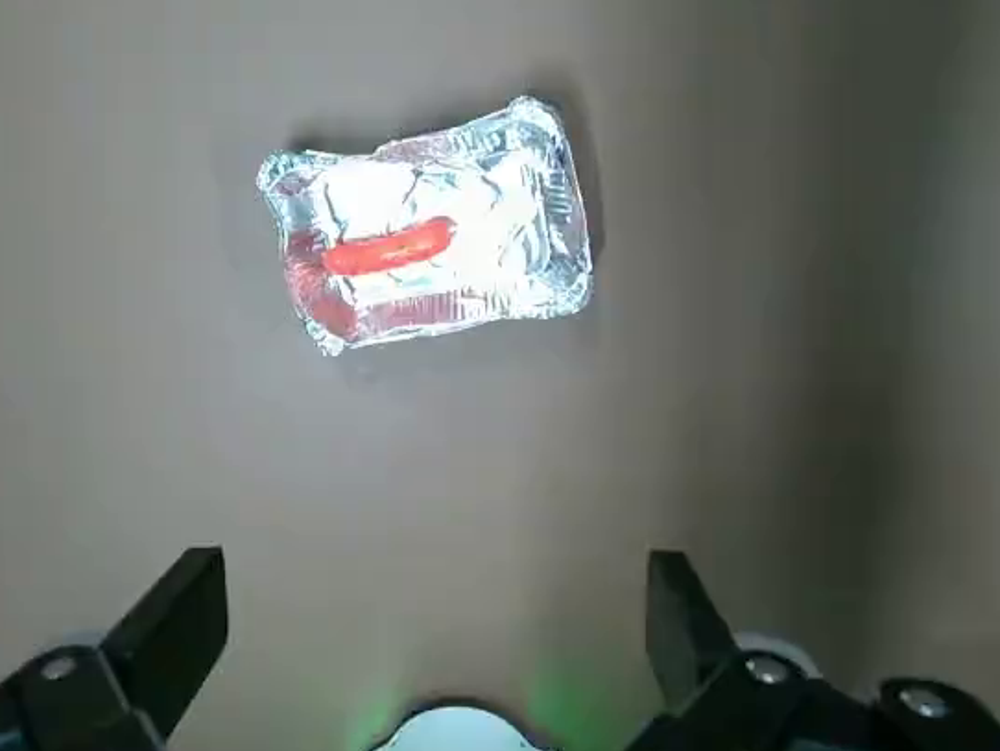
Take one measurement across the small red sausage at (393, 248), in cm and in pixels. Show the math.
Physical span ≈ 10.2 cm
Edge pixels: (326, 266), (452, 233)
Span in the image = √((452 − 326)² + (266 − 233)²) = 130 px
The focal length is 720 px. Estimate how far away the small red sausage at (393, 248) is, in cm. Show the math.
Distance = focal length × physical span / span in the image = 720 × 10.2 / 130 = 56.5 cm
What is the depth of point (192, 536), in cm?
64.4
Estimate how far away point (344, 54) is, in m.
0.527
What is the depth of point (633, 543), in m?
0.635
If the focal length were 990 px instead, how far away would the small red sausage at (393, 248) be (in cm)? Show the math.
Distance = focal length × physical span / span in the image = 990 × 10.2 / 130 = 77.7 cm
